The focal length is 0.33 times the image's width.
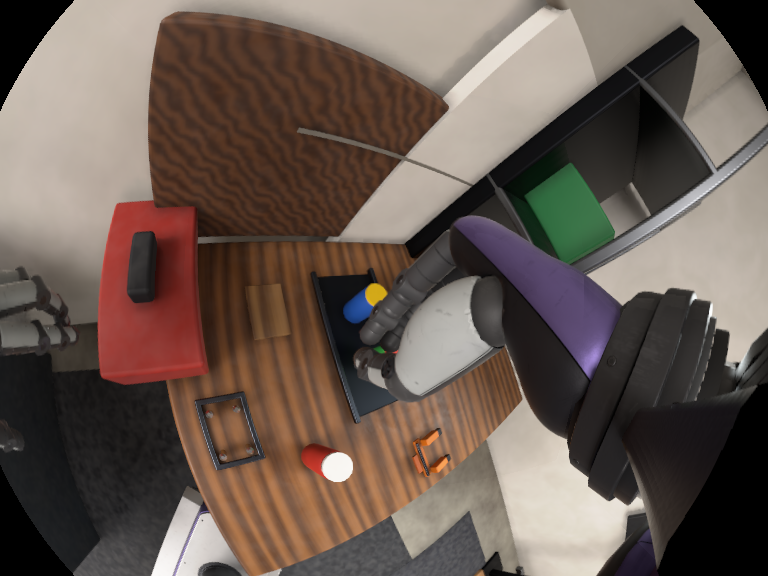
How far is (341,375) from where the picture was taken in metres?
0.599

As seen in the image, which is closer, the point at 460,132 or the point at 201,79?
the point at 201,79

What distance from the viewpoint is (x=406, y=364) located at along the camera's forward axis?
0.505 feet

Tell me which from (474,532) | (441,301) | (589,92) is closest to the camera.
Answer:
(441,301)

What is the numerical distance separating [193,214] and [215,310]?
22.8 cm

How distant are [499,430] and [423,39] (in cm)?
244.6

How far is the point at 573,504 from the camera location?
114.7cm

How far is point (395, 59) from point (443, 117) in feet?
0.540

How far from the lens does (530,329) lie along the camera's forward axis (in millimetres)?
90

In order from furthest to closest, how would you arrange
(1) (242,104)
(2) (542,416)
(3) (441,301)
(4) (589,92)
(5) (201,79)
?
(4) (589,92)
(1) (242,104)
(5) (201,79)
(3) (441,301)
(2) (542,416)

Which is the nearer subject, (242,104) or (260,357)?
(242,104)

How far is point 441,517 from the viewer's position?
1.326 meters

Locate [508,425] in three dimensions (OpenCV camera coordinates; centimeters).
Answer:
(104.1, 115.0, 174.1)

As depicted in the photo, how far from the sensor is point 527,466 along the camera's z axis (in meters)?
1.560

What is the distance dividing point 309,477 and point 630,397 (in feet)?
2.071

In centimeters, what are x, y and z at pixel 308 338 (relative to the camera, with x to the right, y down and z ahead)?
(-19.2, 12.9, 62.1)

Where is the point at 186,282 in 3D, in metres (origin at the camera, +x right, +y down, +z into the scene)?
(-0.374, -0.010, 0.382)

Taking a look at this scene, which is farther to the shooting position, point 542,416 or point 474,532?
point 474,532

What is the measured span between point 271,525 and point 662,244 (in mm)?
2106

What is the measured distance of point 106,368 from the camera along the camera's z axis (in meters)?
0.227

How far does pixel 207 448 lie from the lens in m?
0.368

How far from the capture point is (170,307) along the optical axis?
0.346 meters

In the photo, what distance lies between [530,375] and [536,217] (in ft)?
2.744
